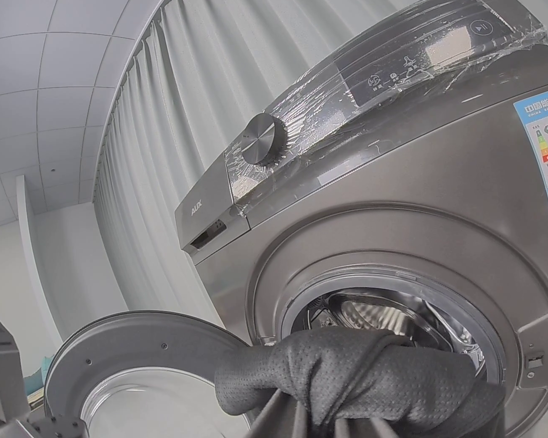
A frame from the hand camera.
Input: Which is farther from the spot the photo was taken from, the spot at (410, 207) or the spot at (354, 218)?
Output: I think the spot at (354, 218).
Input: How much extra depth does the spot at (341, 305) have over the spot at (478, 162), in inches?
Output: 17.9 inches, approximately.
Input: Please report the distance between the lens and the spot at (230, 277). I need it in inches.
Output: The depth is 14.0 inches.
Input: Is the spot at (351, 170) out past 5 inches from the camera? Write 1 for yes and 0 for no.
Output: 1
